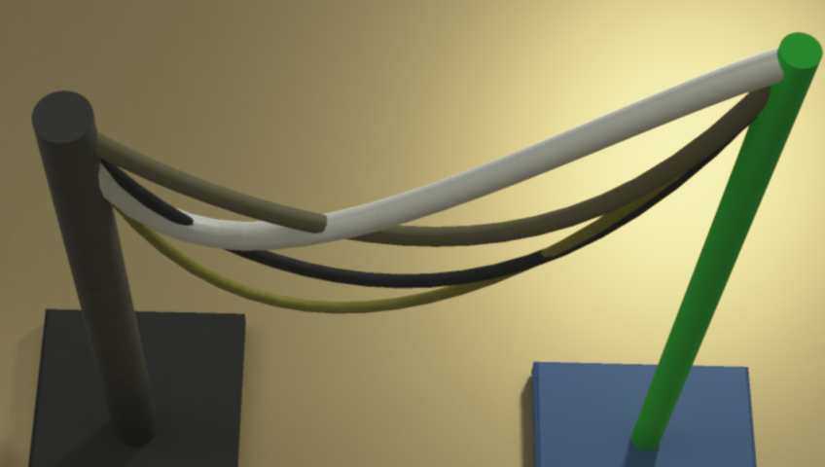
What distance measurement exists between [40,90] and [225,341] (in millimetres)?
177

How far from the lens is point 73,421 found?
0.851m

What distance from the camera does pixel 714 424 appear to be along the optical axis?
33.96 inches

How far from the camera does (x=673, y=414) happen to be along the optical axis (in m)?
0.864

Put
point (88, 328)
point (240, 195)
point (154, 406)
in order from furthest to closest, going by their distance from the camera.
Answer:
point (154, 406) > point (88, 328) > point (240, 195)

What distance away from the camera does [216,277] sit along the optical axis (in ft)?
2.352

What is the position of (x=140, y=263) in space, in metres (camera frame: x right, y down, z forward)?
(-0.131, 0.014, 0.907)

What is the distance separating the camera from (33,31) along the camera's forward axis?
3.172ft

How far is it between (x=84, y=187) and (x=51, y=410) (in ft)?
0.789

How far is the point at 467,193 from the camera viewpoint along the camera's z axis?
25.57 inches

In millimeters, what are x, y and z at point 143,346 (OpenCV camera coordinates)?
(-125, 52, 869)

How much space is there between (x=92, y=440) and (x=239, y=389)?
0.070m

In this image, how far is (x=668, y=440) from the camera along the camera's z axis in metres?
0.858

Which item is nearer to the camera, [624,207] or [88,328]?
[624,207]

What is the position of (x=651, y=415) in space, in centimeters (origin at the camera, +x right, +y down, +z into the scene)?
(10.4, 8.0, 82.1)

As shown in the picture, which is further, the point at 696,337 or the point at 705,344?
the point at 705,344

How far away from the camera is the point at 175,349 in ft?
2.852

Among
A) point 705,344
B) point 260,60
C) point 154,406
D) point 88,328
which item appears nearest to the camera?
point 88,328

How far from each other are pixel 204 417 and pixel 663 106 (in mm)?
331

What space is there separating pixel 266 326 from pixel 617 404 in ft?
0.558

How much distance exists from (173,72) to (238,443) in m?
0.209

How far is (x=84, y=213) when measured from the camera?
65.4cm
